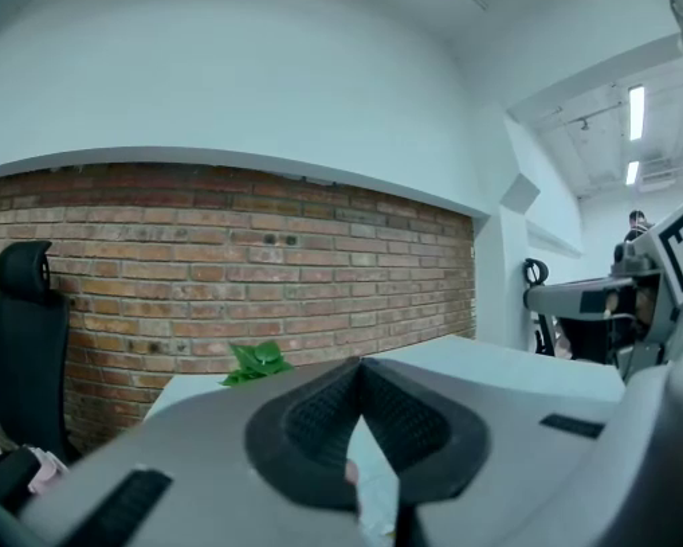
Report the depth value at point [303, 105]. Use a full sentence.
From the viewpoint of this photo, point [303, 105] is 0.54 meters away.
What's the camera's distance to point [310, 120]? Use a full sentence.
The range from the camera to point [310, 120] is 0.55 meters.
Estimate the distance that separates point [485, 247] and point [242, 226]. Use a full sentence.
The actual distance between point [485, 247] and point [242, 226] is close to 1.22 meters.
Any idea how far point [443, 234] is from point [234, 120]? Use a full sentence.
A straight line from point [443, 234] to point [234, 120] would be 1.02 meters long.
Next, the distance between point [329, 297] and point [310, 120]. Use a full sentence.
The distance separating point [329, 297] and point [310, 120] is roughly 0.61 meters.
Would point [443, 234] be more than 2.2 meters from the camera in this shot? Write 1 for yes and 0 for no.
0
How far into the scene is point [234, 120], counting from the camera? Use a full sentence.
The distance from the camera to point [234, 120] is 0.47 meters.
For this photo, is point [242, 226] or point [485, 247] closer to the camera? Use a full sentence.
Looking at point [242, 226] and point [485, 247], what sits nearer the lens is point [242, 226].
